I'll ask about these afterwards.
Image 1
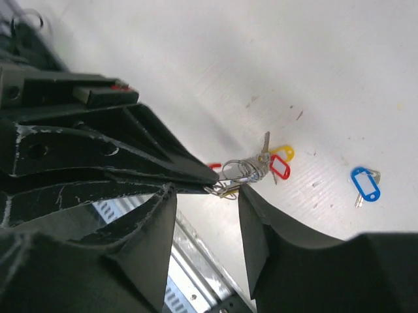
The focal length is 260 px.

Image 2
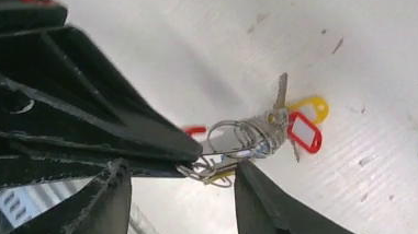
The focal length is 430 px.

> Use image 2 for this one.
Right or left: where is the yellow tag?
right
